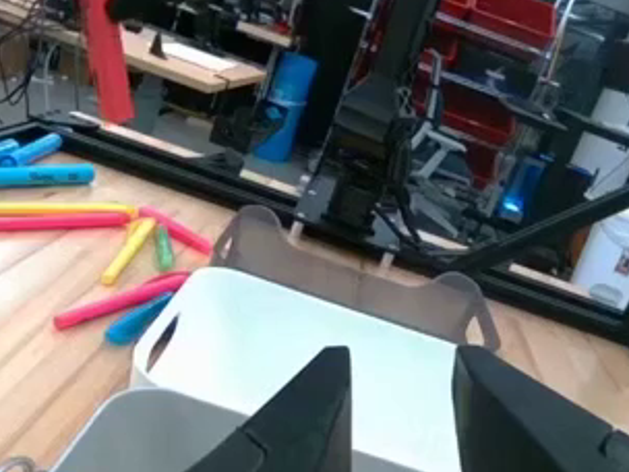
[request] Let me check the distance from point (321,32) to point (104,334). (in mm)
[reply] 4253mm
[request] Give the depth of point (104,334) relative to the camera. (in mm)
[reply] 444mm
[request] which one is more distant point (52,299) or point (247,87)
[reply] point (247,87)
